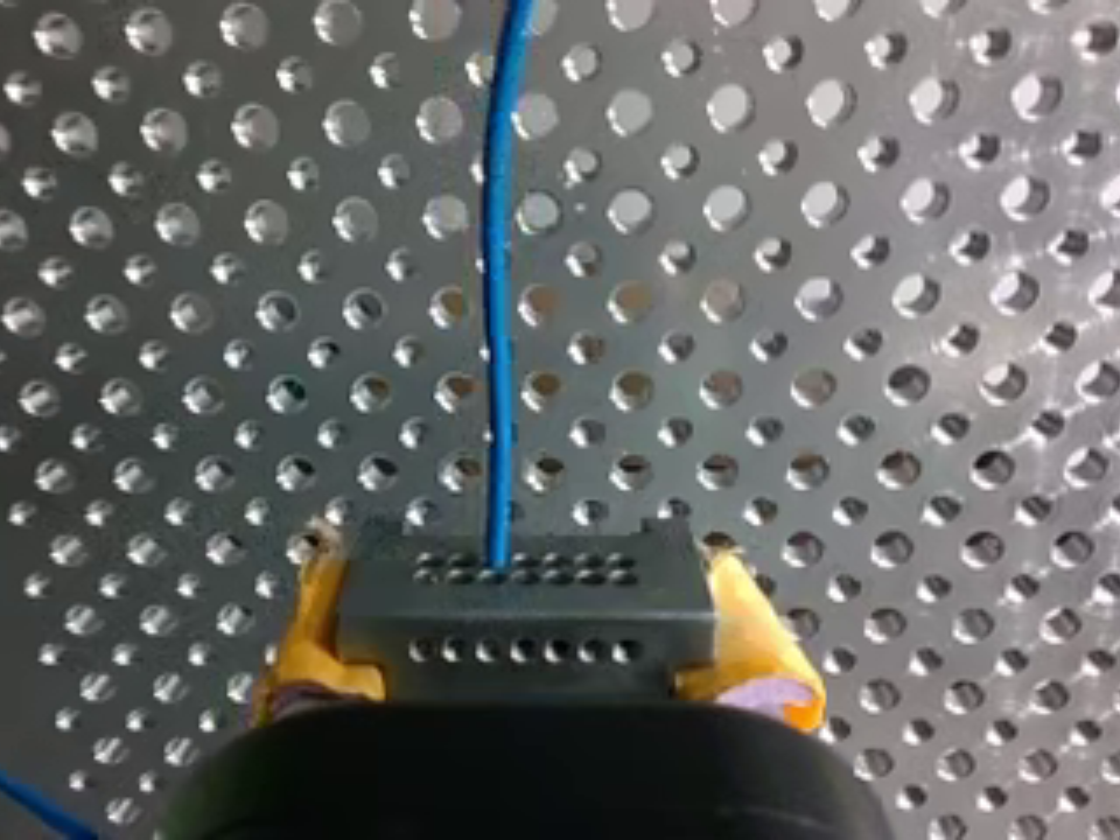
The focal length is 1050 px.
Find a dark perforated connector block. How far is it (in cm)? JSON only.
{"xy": [572, 624], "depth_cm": 11.4}
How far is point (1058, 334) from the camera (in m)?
0.230
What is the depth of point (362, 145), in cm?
22.5
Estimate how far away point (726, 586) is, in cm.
12.6
